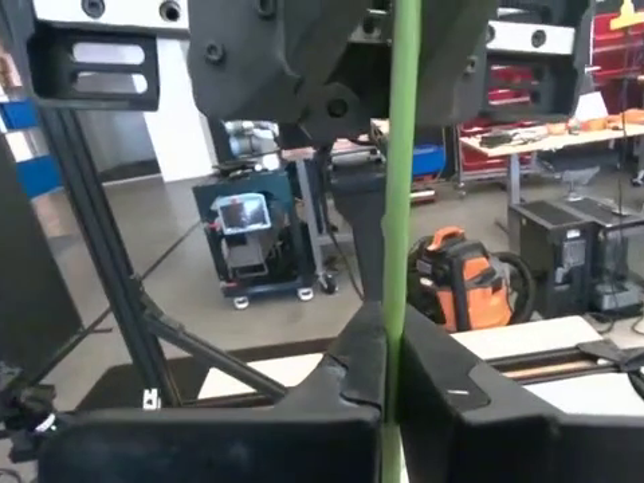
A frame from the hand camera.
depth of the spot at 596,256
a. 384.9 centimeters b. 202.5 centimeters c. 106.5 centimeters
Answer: b. 202.5 centimeters
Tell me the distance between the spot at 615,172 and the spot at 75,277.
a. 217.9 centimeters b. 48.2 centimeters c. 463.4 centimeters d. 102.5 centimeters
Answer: c. 463.4 centimeters
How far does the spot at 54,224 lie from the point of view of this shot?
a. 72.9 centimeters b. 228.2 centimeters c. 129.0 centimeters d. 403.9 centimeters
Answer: d. 403.9 centimeters
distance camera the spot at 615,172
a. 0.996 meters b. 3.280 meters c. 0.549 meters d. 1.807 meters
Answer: b. 3.280 meters
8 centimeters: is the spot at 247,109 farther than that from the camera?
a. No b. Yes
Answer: b. Yes
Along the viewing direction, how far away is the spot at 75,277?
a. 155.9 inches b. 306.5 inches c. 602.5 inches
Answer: a. 155.9 inches
